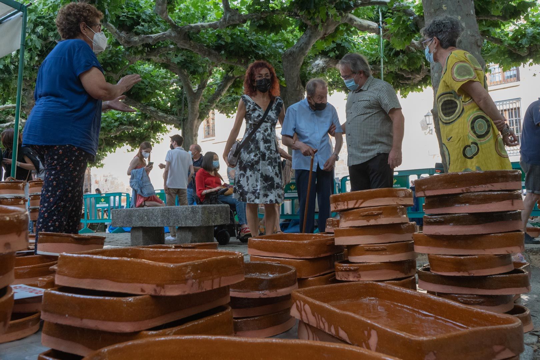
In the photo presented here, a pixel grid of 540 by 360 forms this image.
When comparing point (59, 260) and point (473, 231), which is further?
point (473, 231)

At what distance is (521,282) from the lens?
6.89 ft

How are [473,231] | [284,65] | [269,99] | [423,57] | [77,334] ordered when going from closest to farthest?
[77,334]
[473,231]
[269,99]
[284,65]
[423,57]

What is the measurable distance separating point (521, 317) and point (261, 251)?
1308 mm

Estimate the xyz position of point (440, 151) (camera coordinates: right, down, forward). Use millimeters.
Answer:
(1740, -287, 4609)

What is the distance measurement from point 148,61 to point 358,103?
404 inches

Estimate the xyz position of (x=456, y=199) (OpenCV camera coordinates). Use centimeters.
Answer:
(91, 10, 221)

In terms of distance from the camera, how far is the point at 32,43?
1178 centimetres

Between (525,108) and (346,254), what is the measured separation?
852 inches

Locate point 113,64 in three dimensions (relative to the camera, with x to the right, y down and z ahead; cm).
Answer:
(-462, -339, 1330)

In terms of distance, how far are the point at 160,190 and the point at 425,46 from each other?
1442 centimetres

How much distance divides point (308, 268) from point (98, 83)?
1931mm

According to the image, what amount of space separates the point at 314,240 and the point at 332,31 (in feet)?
27.8

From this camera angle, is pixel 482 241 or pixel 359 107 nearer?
pixel 482 241

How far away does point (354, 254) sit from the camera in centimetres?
243

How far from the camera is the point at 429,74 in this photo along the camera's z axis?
46.1 ft

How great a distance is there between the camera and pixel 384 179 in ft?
12.2

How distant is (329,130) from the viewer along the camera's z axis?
475 cm

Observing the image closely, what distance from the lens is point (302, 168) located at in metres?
4.56

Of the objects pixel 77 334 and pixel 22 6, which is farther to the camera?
pixel 22 6

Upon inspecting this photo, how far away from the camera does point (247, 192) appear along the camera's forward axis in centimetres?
452

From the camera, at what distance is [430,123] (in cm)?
2189

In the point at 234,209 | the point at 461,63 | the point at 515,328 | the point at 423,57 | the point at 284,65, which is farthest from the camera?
the point at 423,57
